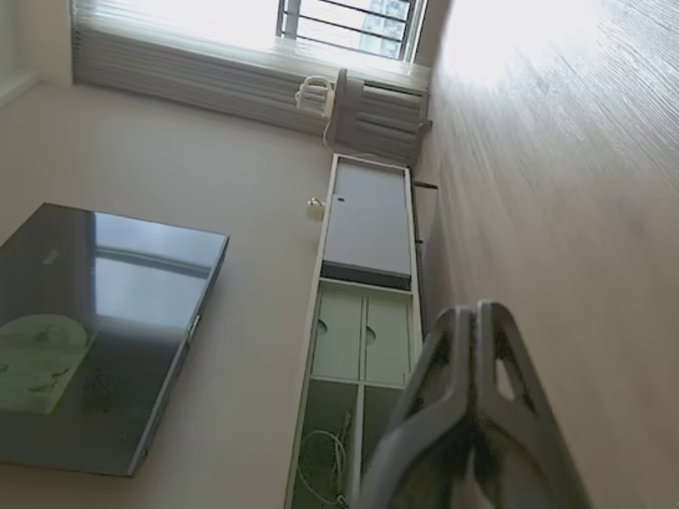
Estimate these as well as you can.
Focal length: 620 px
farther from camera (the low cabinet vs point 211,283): point 211,283
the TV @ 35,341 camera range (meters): 2.0
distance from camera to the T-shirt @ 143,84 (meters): no T-shirt visible
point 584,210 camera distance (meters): 1.1
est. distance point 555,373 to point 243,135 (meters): 2.6
